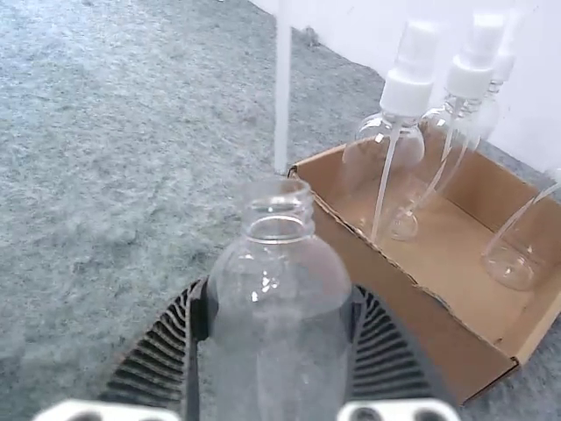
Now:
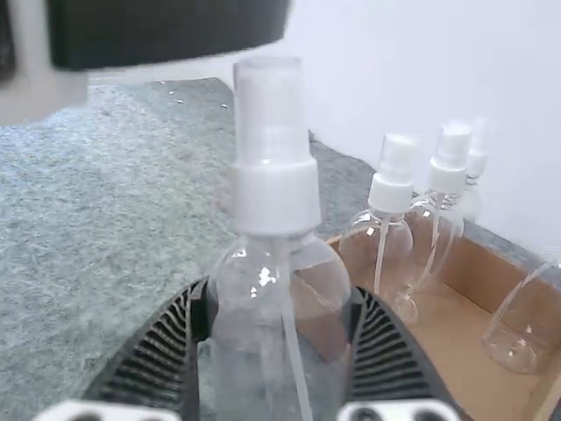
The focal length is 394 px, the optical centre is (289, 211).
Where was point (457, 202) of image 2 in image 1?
[476, 109]
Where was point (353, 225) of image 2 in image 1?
[360, 131]
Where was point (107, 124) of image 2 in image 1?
[89, 15]
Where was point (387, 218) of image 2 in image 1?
[400, 123]
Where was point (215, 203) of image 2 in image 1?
[210, 108]
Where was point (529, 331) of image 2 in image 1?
[529, 250]
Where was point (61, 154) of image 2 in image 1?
[39, 48]
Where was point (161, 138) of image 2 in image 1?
[150, 33]
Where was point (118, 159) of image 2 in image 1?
[103, 55]
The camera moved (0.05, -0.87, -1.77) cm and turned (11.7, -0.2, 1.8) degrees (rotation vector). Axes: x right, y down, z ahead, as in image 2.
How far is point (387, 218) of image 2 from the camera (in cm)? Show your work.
In image 1: (400, 123)
Lens distortion: small
With the camera's turn undone = (400, 123) rotated by (-11.7, 0.2, -1.8) degrees = (397, 201)
Shift in y = 201 - 218 = -17 px
Pixels from centre = 201 - 211 = -10 px
Depth = (focal length × move down - pixels from centre × move ahead) / shift = (394 × (-0.87) - (-10) × (-1.77)) / (-17) = (-342.78 - 17.7) / (-17) = -360.48 / (-17) = 21.2 cm
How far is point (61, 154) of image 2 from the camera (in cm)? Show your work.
In image 1: (39, 48)
Lens distortion: small
With the camera's turn undone = (39, 48) rotated by (-11.7, 0.2, -1.8) degrees = (52, 143)
Shift in y = 143 - 154 = -11 px
Pixels from centre = 143 - 211 = -68 px
Depth = (focal length × move down - pixels from centre × move ahead) / shift = (394 × (-0.87) - (-68) × (-1.77)) / (-11) = (-342.78 - 120.36) / (-11) = -463.14 / (-11) = 42.1 cm
